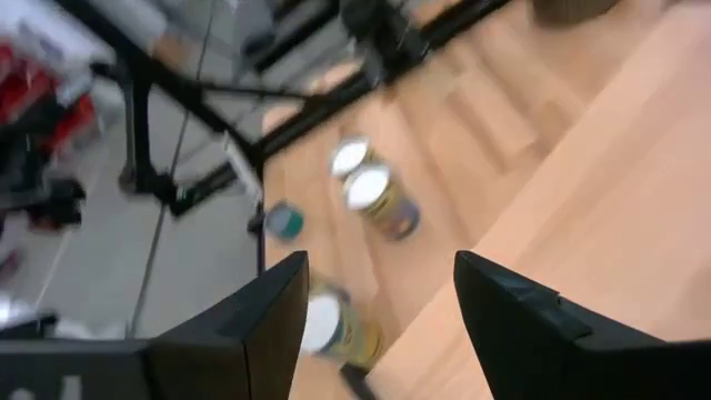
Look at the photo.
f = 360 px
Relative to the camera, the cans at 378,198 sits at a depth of seventeen inches.
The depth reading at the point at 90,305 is one hundred inches.
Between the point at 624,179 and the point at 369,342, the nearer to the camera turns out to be the point at 624,179.
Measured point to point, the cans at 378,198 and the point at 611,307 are ten inches apart.
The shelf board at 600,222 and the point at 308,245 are seventeen inches apart.
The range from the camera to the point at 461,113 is twenty-two inches.
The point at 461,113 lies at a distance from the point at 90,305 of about one hundred seventeen inches.
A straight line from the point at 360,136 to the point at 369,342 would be fifteen inches long.
